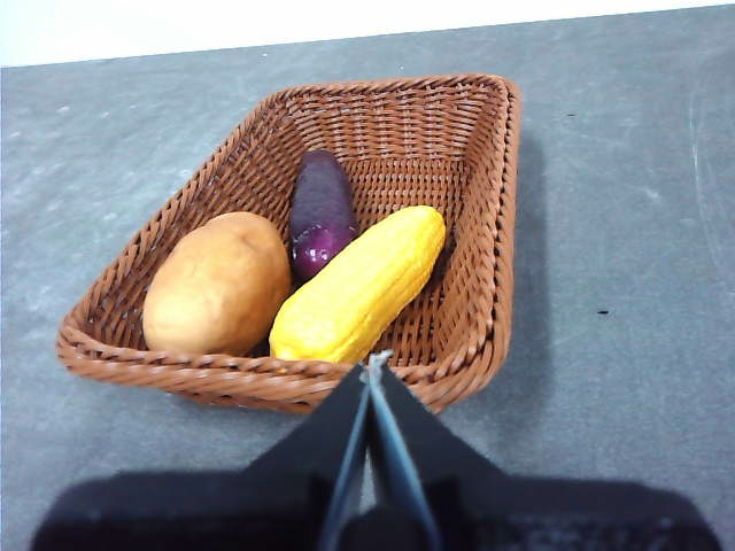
Range to the spot at [642, 30] (cm)? Digits only. Answer: 57.9
Range to the spot at [417, 118] (cm)? Digits only. Answer: 39.4
Range to the spot at [586, 284] (cm)? Digits only. Answer: 29.4
Range to the spot at [238, 147] (cm)? Digits only. Answer: 35.5
Range to the spot at [25, 285] (cm)? Digits only. Answer: 35.9
